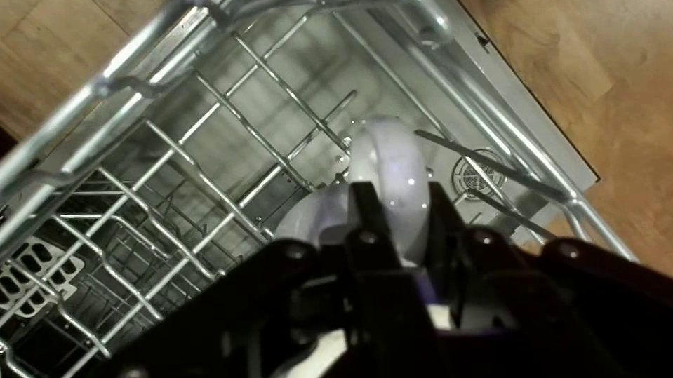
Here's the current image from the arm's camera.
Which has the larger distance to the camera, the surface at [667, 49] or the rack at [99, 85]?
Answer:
The surface at [667, 49]
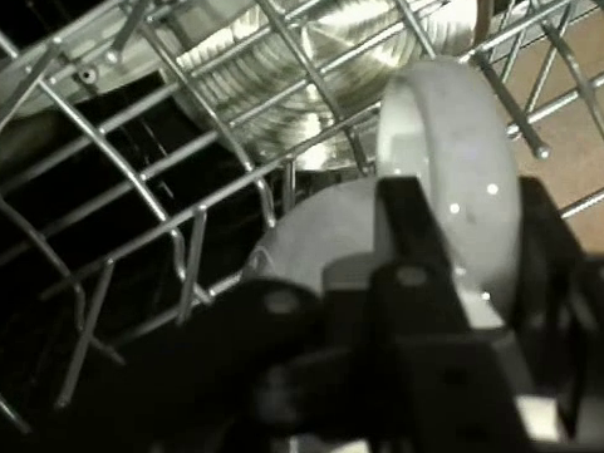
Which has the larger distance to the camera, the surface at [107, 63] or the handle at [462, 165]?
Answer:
The surface at [107, 63]
